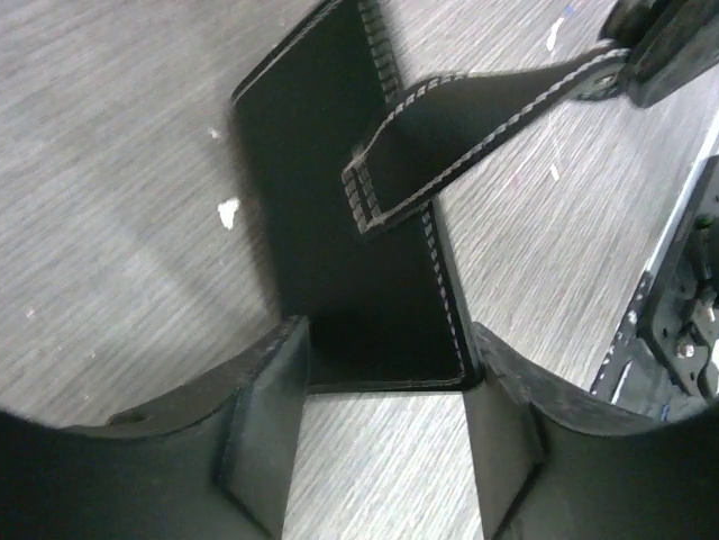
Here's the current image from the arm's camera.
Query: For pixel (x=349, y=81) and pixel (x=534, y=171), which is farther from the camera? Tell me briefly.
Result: Ranking pixel (x=349, y=81) and pixel (x=534, y=171) by depth, the farther comes out as pixel (x=534, y=171).
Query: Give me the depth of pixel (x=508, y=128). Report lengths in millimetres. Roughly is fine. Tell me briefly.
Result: From the viewpoint of this photo, pixel (x=508, y=128) is 88 mm away.
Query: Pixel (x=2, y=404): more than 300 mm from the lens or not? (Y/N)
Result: N
